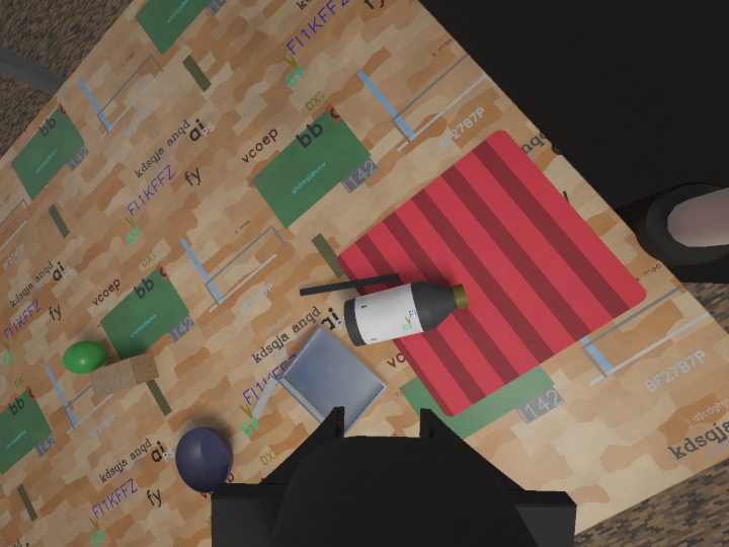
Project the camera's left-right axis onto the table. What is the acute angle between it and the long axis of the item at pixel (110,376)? About 20 degrees
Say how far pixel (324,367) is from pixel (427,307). About 7.5 inches
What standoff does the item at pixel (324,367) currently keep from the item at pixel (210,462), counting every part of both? About 4.8 inches
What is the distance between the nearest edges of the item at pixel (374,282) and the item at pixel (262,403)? About 5.2 inches
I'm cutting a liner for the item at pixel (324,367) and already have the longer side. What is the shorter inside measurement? About 4.0 inches
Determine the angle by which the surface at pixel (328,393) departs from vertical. About 90 degrees
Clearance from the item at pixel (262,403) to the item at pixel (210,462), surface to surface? About 2.0 inches
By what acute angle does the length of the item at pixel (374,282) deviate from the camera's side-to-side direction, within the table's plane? About 9 degrees
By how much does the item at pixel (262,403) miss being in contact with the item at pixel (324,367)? About 0.3 inches
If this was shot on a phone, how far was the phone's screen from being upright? About 77 degrees
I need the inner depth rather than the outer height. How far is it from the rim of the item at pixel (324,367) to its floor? About 0.5 inches
